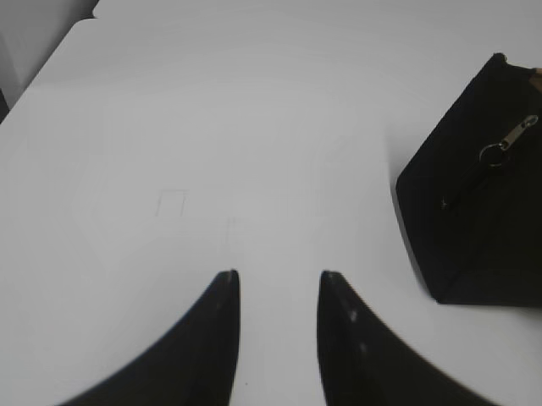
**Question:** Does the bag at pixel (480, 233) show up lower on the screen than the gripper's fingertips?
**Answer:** no

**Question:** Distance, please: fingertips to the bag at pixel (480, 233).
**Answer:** approx. 0.240 metres

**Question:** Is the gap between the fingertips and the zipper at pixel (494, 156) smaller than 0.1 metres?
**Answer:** no

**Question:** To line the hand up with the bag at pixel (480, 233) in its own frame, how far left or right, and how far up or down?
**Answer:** right: 0.149 metres, down: 0.064 metres

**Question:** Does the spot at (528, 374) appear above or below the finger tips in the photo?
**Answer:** below

